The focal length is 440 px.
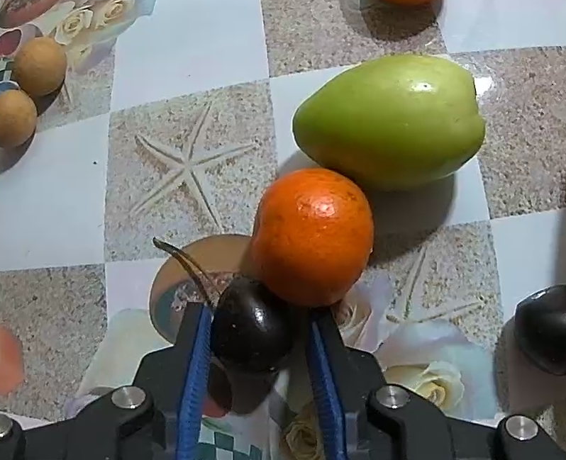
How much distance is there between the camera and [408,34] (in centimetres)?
14.6

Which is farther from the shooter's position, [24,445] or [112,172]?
[112,172]

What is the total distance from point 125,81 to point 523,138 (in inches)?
6.11

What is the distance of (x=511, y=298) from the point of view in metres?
0.124

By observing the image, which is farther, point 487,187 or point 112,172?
point 112,172

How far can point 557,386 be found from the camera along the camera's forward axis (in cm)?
11.5

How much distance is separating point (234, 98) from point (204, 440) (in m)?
0.121

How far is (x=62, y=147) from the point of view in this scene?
16.6 centimetres

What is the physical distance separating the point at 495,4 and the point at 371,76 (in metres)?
0.083

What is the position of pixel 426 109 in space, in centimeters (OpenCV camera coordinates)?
(3.7, -3.0, 10.5)

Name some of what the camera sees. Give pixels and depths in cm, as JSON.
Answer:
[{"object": "green mango", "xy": [389, 121], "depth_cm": 10.7}, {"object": "dark cherry", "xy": [247, 344], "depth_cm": 11.4}]

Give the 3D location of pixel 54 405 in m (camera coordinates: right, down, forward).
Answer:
(-0.087, 0.070, 0.143)

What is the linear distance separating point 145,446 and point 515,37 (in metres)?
0.174

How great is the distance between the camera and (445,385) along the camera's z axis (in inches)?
4.82

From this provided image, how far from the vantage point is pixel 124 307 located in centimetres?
14.6

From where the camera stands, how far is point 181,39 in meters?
0.164

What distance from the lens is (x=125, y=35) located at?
17.0cm

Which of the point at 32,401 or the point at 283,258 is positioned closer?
the point at 283,258
